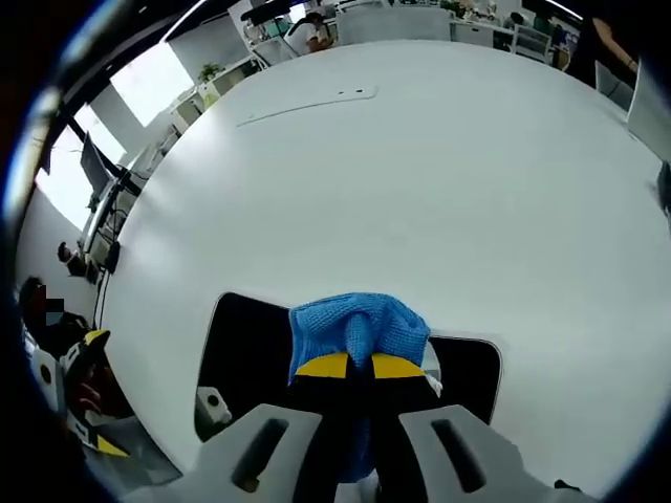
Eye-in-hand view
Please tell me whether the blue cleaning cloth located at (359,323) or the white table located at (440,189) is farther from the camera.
white table
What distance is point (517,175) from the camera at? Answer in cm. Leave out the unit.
15.9
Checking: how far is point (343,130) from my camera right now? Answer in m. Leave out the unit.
0.247
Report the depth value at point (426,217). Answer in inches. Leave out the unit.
6.5
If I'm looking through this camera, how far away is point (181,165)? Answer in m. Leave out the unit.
0.387
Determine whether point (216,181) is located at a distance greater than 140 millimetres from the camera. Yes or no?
Yes
